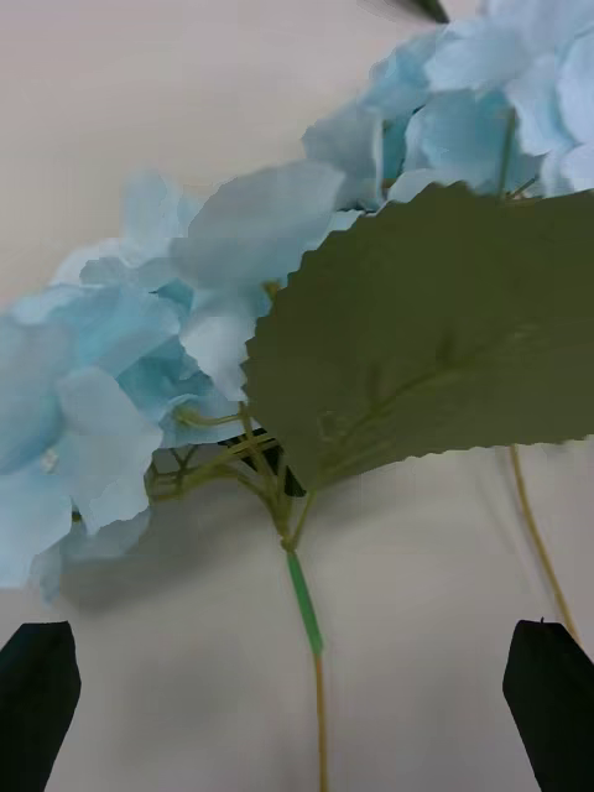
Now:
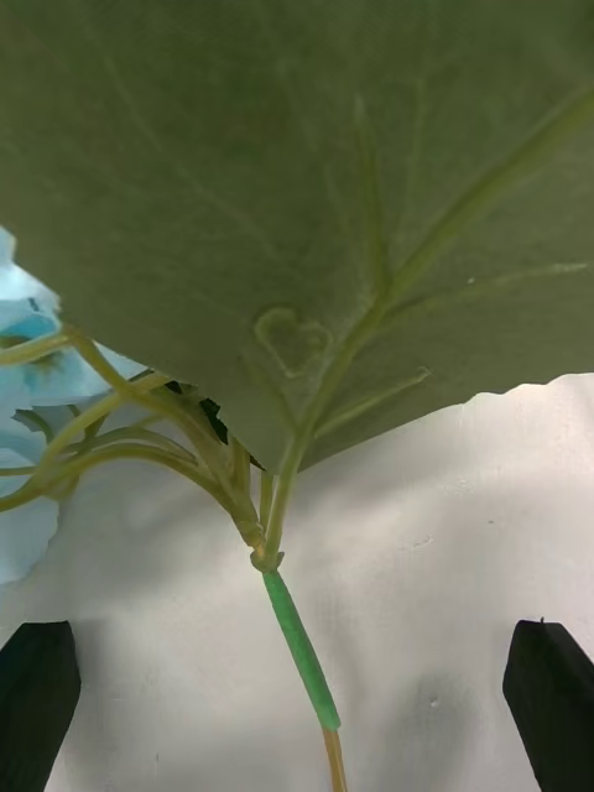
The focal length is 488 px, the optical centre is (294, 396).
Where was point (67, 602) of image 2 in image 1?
[149, 576]
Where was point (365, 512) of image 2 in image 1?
[334, 532]
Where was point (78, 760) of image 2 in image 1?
[149, 679]
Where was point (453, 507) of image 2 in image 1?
[387, 532]
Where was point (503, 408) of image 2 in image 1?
[419, 473]
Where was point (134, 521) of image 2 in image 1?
[193, 527]
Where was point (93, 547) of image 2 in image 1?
[167, 542]
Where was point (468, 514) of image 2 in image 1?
[396, 537]
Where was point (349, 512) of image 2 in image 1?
[325, 531]
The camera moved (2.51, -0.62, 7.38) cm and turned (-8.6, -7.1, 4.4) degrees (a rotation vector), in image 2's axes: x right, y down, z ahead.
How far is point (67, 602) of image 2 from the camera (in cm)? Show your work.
In image 1: (149, 576)
Lens distortion: small
With the camera's turn undone = (149, 576) rotated by (8.6, 7.1, -4.4) degrees = (228, 501)
Disparity in x = 228 - 67 = 161 px
Pixels from centre = 228 - 294 = -66 px
Depth = (focal length * move right - pixels from centre * move ahead) / disparity = (488 * 2.51 - (-66) * 7.38) / 161 = (1224.88 - (-487.08)) / 161 = 1711.96 / 161 = 10.6 cm
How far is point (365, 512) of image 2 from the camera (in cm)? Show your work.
In image 1: (334, 532)
Lens distortion: small
With the camera's turn undone = (334, 532) rotated by (8.6, 7.1, -4.4) degrees = (401, 452)
Disparity in y = 452 - 512 = -60 px
Pixels from centre = 452 - 396 = 56 px
Depth = (focal length * move down - pixels from centre * move ahead) / disparity = (488 * (-0.62) - 56 * 7.38) / (-60) = (-302.56 - 413.28) / (-60) = -715.84 / (-60) = 11.9 cm
